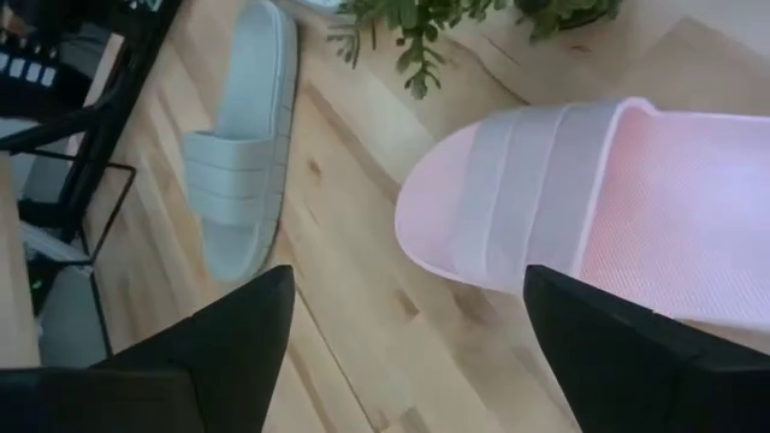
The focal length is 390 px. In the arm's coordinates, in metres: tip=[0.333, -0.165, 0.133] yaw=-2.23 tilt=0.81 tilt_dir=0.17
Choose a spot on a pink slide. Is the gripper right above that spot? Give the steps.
Pink slide: at (610, 191)
Spot straight below the gripper: (554, 277)
Error right in the image ≈ 0.034 m
Error up in the image ≈ 0.041 m
Image right, in the arm's axes = (cos(yaw), sin(yaw)) = (cos(-2.23), sin(-2.23)) = (-0.612, -0.790)
Image up, in the arm's axes = (-sin(yaw), cos(yaw)) = (0.790, -0.612)
Move = error right * image right + error up * image up = 0.034 * (-0.612, -0.790) + 0.041 * (0.790, -0.612) = (0.012, -0.052) m
Target = tip + move = (0.333, -0.165) + (0.012, -0.052) = (0.345, -0.217) m
Distance to move = sqrt(0.012^2 + (-0.052)^2) = 0.053 m
Lined up (within 0.02 m)? 0.053 >= 0.02, so no
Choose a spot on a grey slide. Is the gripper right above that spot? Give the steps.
Grey slide: at (236, 154)
Spot straight below the gripper: (554, 277)
Error right in the image ≈ -0.224 m
Error up in the image ≈ 0.098 m
Image right, in the arm's axes = (cos(yaw), sin(yaw)) = (cos(-2.23), sin(-2.23)) = (-0.612, -0.790)
Image up, in the arm's axes = (-sin(yaw), cos(yaw)) = (0.790, -0.612)
Move = error right * image right + error up * image up = -0.224 * (-0.612, -0.790) + 0.098 * (0.790, -0.612) = (0.215, 0.117) m
Target = tip + move = (0.333, -0.165) + (0.215, 0.117) = (0.548, -0.048) m
Distance to move = sqrt(0.215^2 + 0.117^2) = 0.245 m
Lined up (within 0.02 m)? 0.245 >= 0.02, so no
